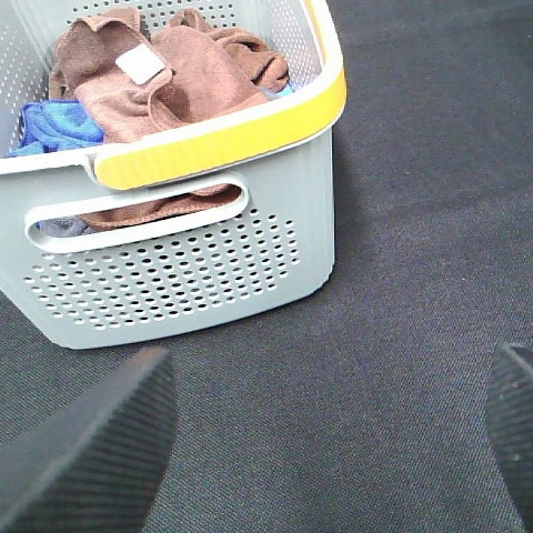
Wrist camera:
Quick one: left or right to back the gripper off from the blue cloth located at (49,124)?
Answer:
right
From the camera's perspective, does the reddish-brown towel located at (171,72) sit right or left of the hand?
Answer:
left
Would the fingertips overshoot the level of the grey basket located at (199,267) were the gripper moved 40 cm forward along its axis? Yes or no?
Answer:
Yes
In the camera's frame, what displacement brings the reddish-brown towel located at (171,72) to where the grey basket located at (199,267) is? Give left/right, up/down and forward/back. Report lengths in cm. Count right and down and forward as positive.
Answer:
[5.3, 16.6, -12.4]
For moving the grey basket located at (199,267) to the blue cloth located at (49,124), state the direction in the image: up or down.
Answer:
up
